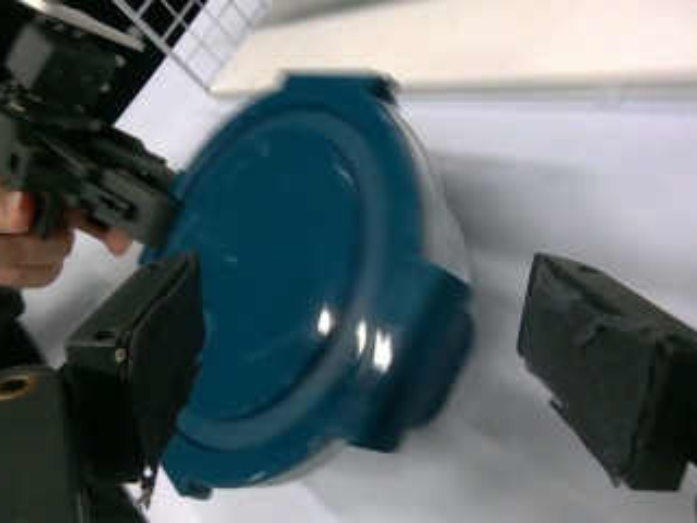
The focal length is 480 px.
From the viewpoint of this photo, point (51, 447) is 2.1 inches away.
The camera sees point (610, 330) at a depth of 3.0 inches.
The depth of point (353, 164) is 6.1 inches.
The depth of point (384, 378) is 4.6 inches.
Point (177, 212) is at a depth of 8.3 inches.
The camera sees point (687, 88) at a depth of 7.7 inches.
